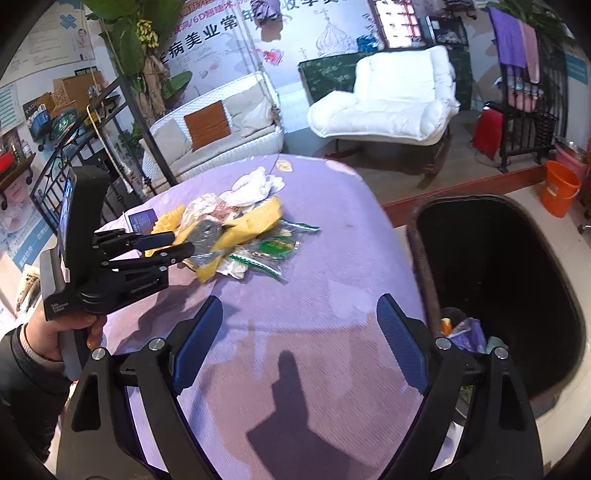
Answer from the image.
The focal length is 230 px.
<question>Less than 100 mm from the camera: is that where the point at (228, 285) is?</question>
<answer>no</answer>
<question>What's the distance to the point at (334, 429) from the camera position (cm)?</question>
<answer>10.1 cm from the camera.</answer>
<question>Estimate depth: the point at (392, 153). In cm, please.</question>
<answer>Looks like 131.8 cm.</answer>
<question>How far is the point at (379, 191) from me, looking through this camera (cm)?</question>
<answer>Its depth is about 106.5 cm.</answer>
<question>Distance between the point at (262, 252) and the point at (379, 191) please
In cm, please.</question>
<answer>Roughly 97.3 cm in a straight line.</answer>
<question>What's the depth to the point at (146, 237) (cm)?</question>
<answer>The camera is 20.8 cm from the point at (146, 237).</answer>
